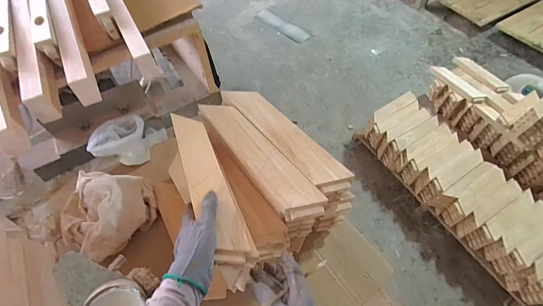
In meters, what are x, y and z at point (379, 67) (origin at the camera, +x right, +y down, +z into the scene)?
(0.715, -0.571, 1.899)

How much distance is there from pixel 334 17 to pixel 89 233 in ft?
7.158

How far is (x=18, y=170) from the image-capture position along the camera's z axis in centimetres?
61.2

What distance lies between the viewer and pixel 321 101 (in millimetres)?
1727

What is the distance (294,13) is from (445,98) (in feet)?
4.214

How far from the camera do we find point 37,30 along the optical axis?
19.52 inches

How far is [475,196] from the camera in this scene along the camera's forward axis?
44.91 inches

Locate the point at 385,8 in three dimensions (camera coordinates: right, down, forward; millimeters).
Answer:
(891, -1130, 2233)

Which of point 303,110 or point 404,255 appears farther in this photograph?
point 303,110

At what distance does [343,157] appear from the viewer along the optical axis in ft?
4.916

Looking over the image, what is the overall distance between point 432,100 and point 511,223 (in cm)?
72.0

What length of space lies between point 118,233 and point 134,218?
38 mm

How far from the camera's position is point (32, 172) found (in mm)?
643

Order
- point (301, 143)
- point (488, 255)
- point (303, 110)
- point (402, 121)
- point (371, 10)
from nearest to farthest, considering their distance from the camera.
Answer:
point (301, 143) → point (488, 255) → point (402, 121) → point (303, 110) → point (371, 10)

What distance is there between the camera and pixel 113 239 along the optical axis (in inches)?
21.55

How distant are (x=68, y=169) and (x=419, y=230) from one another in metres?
1.364

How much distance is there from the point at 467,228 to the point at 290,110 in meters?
1.040

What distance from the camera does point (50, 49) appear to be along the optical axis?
1.589 ft

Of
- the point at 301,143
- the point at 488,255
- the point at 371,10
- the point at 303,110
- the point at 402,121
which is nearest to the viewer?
the point at 301,143

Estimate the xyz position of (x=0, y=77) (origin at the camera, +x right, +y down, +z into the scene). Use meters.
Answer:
(-0.442, -0.124, 0.466)

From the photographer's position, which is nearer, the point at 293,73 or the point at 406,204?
the point at 406,204

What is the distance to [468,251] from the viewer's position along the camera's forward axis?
1188 mm

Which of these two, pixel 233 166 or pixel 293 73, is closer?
pixel 233 166
